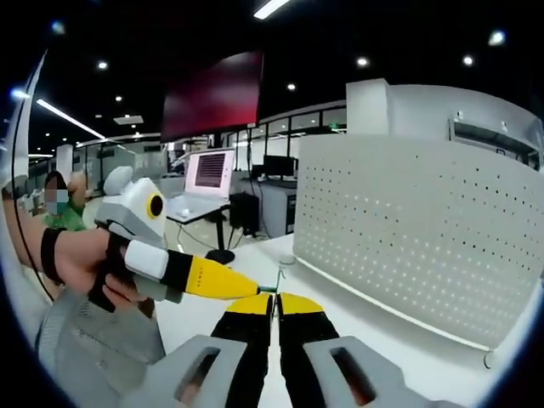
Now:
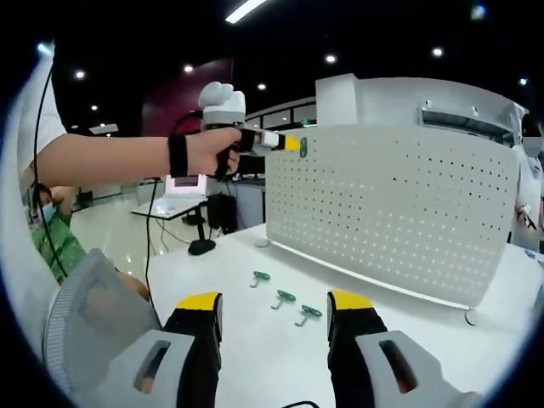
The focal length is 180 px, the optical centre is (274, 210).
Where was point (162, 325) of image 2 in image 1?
[167, 348]
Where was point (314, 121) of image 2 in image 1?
[344, 126]
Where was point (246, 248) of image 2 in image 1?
[271, 264]
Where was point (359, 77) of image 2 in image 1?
[391, 83]
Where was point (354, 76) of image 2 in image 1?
[385, 82]
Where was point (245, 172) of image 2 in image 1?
[271, 174]
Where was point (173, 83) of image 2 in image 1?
[200, 76]
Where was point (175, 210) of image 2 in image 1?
[193, 213]
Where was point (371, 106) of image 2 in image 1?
[402, 114]
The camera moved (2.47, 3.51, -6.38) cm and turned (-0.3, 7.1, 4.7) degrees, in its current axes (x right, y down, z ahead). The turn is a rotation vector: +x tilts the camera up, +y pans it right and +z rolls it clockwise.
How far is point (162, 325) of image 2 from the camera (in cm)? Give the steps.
Match in image 1: (167, 348)
Lens distortion: too large to triangulate
Depth by eye ≈ 24.1 cm
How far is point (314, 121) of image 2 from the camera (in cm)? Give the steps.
Match in image 1: (344, 126)
Lens distortion: too large to triangulate
Depth by eye ≈ 346.7 cm
